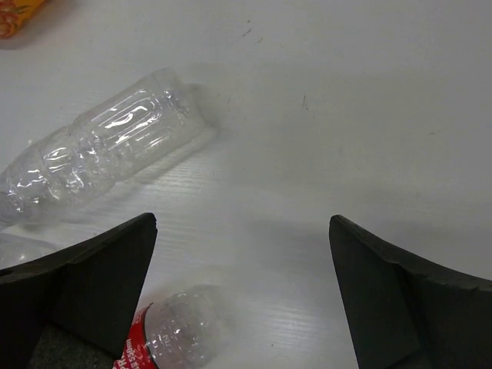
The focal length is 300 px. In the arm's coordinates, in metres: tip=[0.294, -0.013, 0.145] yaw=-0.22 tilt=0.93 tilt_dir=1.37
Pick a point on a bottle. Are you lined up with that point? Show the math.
Bottle: at (57, 182)
Where the gripper would land if lowered vertically: (251, 211)
Offset right in the picture ~ -0.179 m
Offset up in the picture ~ 0.027 m
Picture right, in the arm's axes = (cos(yaw), sin(yaw)) = (cos(-0.22), sin(-0.22)) = (0.976, -0.218)
Picture up, in the arm's axes = (-sin(yaw), cos(yaw)) = (0.218, 0.976)
Move = offset right * picture right + offset up * picture up = -0.179 * (0.976, -0.218) + 0.027 * (0.218, 0.976) = (-0.169, 0.065) m
New position = tip + move = (0.294, -0.013) + (-0.169, 0.065) = (0.125, 0.052) m
Distance to move = sqrt((-0.169)**2 + 0.065**2) = 0.181 m
Lined up (within 0.02 m)? 0.181 >= 0.02, so no
